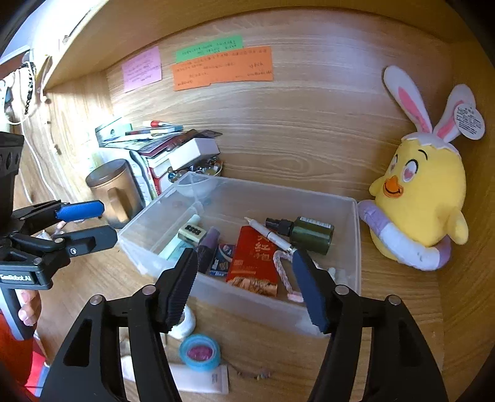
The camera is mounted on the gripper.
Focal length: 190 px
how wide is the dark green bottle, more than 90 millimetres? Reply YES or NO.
NO
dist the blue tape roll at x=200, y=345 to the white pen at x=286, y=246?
The real-world distance between the blue tape roll at x=200, y=345 and the white pen at x=286, y=246 is approximately 158 millimetres.
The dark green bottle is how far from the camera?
Seen from the camera, the dark green bottle lies at a depth of 230 millimetres.
